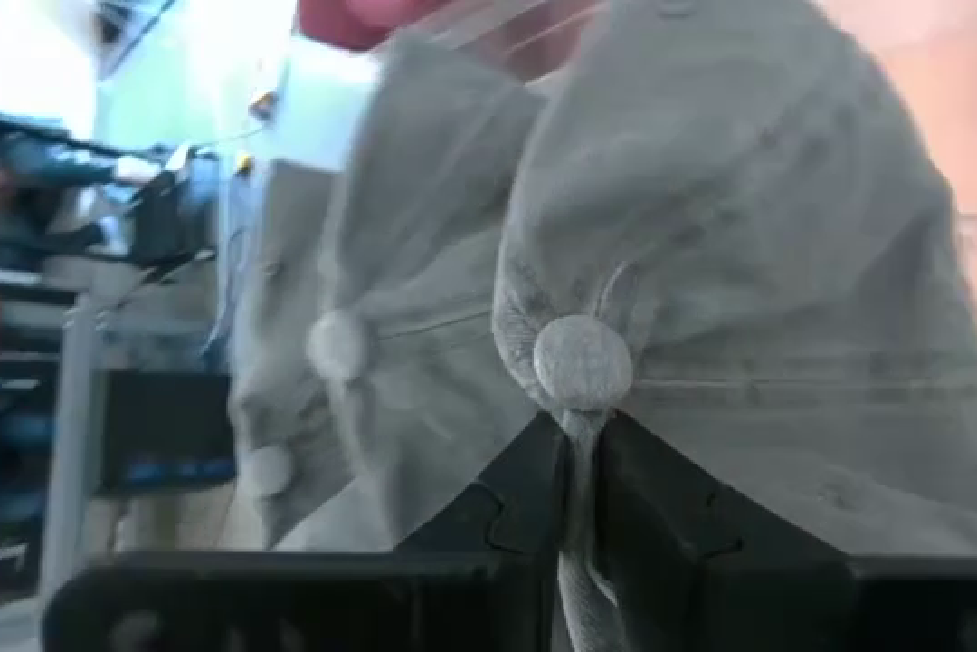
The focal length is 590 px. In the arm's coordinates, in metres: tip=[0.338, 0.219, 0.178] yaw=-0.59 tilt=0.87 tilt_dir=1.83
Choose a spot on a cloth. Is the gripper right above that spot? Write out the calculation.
Cloth: pixel (733, 296)
Spot straight below the gripper: (844, 437)
Offset right in the picture ~ 0.024 m (measured in the arm's xy plane; from this camera angle, the point appears left of the landing spot)
Offset up in the picture ~ 0.026 m
Picture right, in the arm's axes = (cos(yaw), sin(yaw)) = (cos(-0.59), sin(-0.59)) = (0.831, -0.556)
Picture up, in the arm's axes = (-sin(yaw), cos(yaw)) = (0.556, 0.831)
Move = offset right * picture right + offset up * picture up = 0.024 * (0.831, -0.556) + 0.026 * (0.556, 0.831) = (0.034, 0.008) m
Goal = tip + move = (0.338, 0.219) + (0.034, 0.008) = (0.372, 0.227) m
Length of the move = sqrt(0.034**2 + 0.008**2) = 0.035 m
Lined up (within 0.02 m)? 0.035 >= 0.02, so no
